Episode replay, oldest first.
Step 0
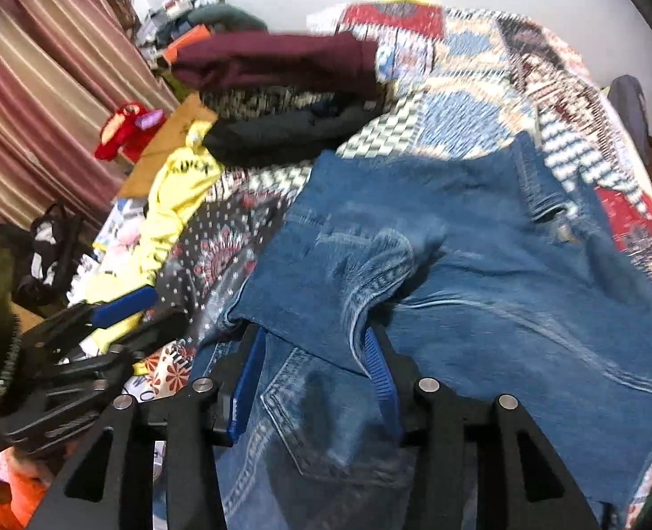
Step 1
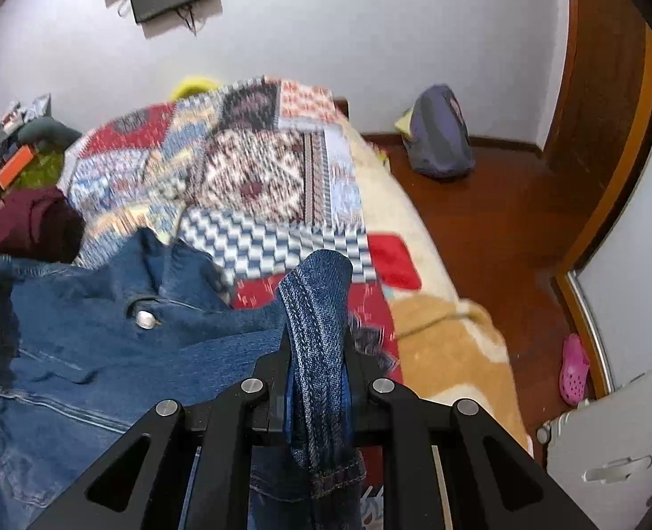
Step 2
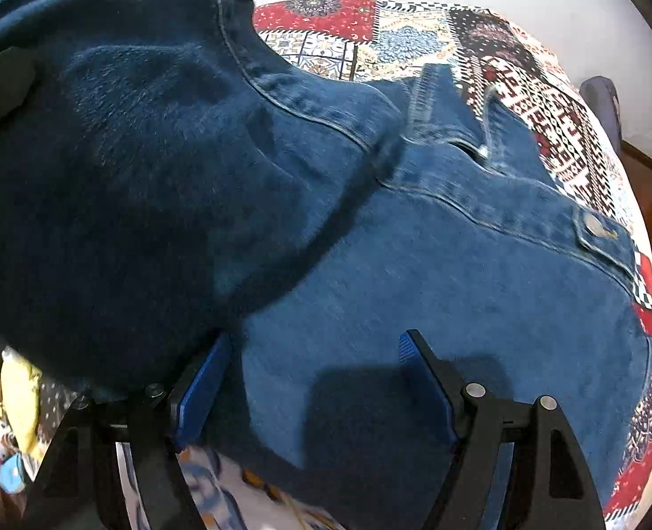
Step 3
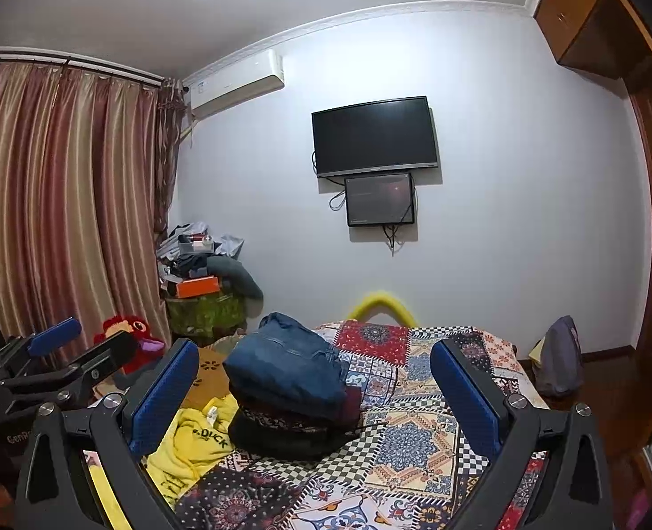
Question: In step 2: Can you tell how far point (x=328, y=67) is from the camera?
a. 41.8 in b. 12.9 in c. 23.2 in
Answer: b

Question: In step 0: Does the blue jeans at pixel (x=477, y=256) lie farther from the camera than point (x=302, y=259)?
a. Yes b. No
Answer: b

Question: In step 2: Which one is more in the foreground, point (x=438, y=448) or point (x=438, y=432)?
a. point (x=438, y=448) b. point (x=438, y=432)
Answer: b

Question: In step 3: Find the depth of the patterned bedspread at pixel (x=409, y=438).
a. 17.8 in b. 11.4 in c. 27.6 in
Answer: a

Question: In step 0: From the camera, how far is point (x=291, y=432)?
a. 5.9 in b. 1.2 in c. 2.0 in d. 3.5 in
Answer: a

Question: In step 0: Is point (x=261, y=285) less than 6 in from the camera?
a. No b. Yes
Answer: a

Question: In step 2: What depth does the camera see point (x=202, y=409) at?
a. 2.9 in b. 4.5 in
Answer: a

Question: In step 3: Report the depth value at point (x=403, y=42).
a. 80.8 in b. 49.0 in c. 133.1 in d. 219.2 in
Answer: b

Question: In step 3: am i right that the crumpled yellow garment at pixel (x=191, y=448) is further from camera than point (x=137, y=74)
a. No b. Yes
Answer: a

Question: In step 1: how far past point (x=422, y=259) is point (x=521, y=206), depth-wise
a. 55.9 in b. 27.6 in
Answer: b

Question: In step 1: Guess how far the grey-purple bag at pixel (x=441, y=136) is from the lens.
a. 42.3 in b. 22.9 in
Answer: a

